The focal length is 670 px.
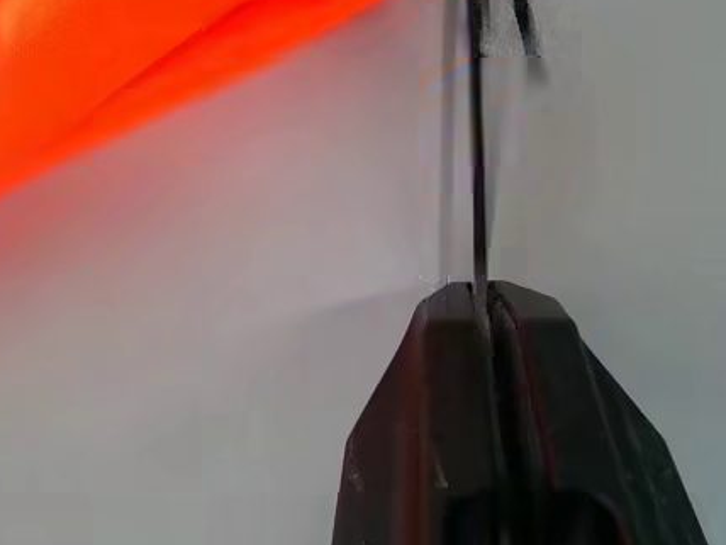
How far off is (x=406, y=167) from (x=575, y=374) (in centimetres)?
5.5

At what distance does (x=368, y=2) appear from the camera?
122 millimetres

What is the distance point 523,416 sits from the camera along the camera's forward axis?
6.7cm

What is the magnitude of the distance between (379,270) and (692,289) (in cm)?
5.2

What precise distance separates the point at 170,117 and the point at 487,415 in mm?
78

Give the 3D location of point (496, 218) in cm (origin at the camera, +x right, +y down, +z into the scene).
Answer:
(2.2, -0.9, 10.9)

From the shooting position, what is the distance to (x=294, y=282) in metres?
0.110

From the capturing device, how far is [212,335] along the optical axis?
10.9 centimetres

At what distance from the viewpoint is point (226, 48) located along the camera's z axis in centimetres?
11.8

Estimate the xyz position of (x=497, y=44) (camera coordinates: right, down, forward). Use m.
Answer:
(0.024, -0.041, 0.116)

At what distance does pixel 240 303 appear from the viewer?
11.0 cm

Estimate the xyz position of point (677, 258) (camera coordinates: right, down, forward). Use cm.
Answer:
(5.2, -0.2, 10.6)

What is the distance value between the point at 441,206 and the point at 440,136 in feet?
0.042

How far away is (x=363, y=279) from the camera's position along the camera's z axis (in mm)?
109

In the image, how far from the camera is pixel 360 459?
66mm

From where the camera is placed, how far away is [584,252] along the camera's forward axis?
0.344 feet

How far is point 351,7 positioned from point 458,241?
1.94 inches
